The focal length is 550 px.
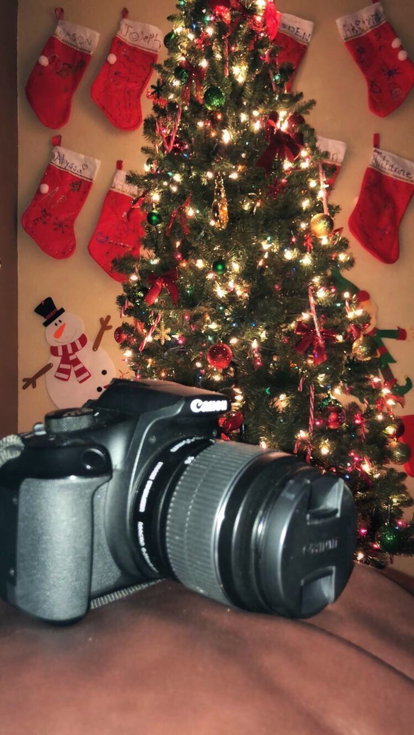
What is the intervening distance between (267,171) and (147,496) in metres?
0.77

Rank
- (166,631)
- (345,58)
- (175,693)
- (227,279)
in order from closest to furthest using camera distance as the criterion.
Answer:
(175,693) → (166,631) → (227,279) → (345,58)

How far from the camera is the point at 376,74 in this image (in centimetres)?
164

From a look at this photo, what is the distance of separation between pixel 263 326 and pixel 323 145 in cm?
93

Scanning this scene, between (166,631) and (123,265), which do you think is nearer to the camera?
(166,631)

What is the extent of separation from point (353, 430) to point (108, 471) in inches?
32.9

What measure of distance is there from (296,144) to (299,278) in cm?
25

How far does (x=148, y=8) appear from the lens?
1842 mm

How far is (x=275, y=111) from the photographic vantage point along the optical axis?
1080 millimetres

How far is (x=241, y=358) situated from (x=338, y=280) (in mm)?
710

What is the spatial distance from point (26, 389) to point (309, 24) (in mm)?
1542

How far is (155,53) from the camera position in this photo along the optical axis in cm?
180

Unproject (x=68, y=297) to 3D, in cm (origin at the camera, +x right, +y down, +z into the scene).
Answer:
(-50, -25, 197)

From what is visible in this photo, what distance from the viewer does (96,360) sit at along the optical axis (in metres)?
1.96

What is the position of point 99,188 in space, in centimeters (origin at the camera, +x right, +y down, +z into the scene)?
(-37, -62, 191)

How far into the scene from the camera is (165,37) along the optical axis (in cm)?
117

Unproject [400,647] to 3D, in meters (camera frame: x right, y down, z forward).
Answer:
(0.18, 0.25, 0.50)

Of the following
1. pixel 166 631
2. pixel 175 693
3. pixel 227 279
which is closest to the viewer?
pixel 175 693

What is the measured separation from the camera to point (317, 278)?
1111mm

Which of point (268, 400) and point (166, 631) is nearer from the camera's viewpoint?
point (166, 631)

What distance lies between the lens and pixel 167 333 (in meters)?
1.26

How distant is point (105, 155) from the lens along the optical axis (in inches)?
74.8

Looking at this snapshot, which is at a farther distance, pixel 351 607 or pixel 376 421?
pixel 376 421
